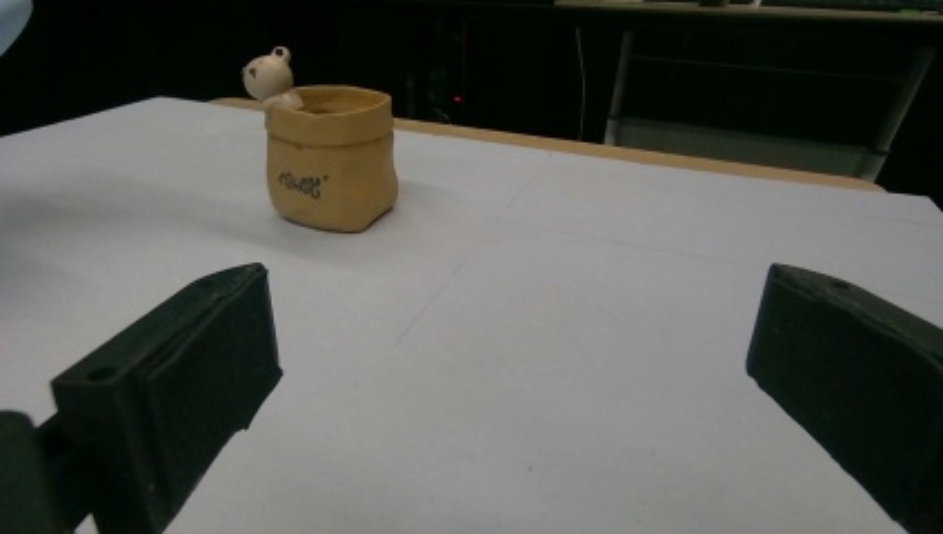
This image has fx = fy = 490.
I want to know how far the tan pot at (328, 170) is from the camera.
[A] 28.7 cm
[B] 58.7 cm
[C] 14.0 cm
A
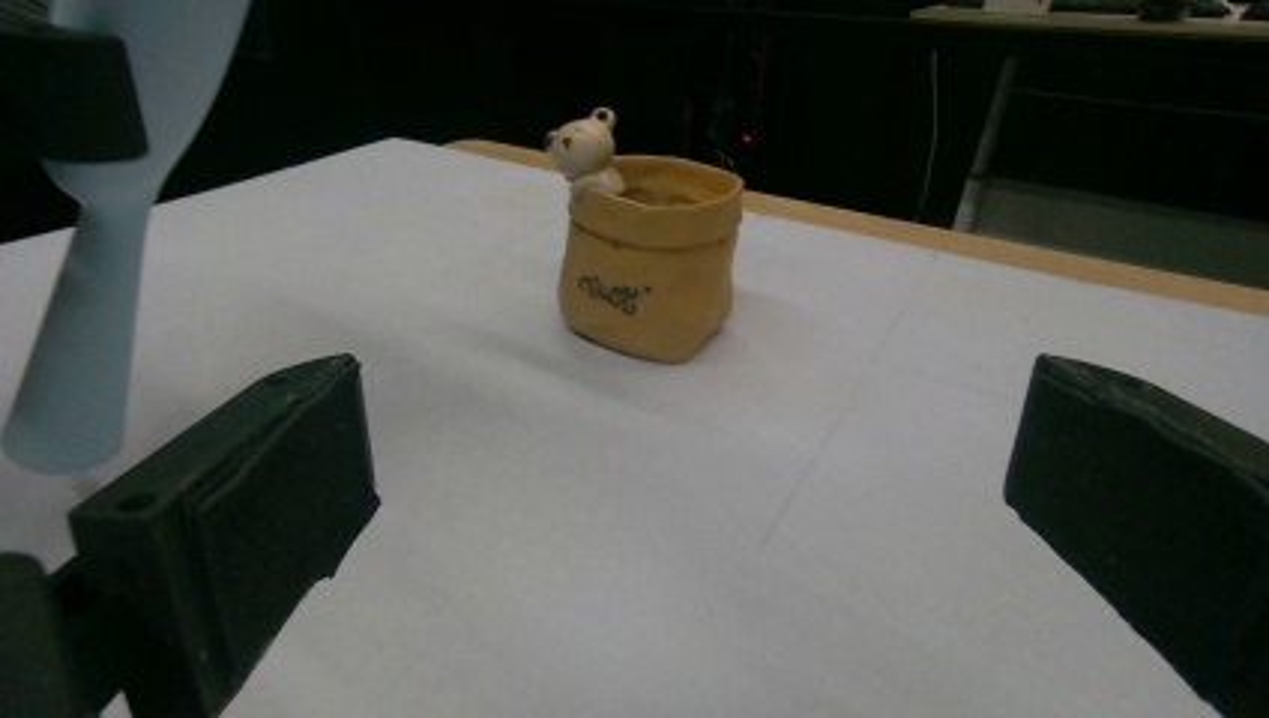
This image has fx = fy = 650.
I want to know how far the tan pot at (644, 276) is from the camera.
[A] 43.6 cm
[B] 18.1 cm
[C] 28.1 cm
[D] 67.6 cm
C
